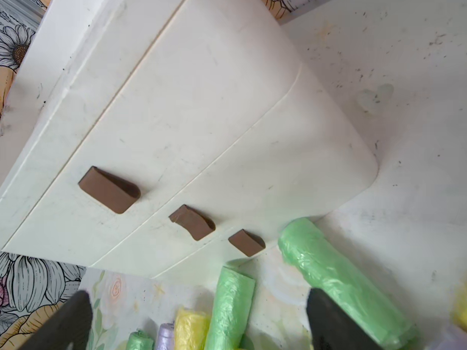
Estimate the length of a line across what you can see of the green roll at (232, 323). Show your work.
Physical span ≈ 3.6 cm
Edge pixels: (211, 319), (246, 327)
Apparent span = √((246 − 211)² + (327 − 319)²) = 36 px
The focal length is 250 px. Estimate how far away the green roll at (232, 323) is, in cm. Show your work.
Distance from the camera = focal length × physical span ÷ apparent span = 250 × 3.6 ÷ 36 = 25.0 cm
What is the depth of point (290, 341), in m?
0.237
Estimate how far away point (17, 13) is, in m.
0.605
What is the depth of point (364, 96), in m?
0.275
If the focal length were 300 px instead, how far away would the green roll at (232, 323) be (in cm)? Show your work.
Distance from the camera = focal length × physical span ÷ apparent span = 300 × 3.6 ÷ 36 = 30.0 cm
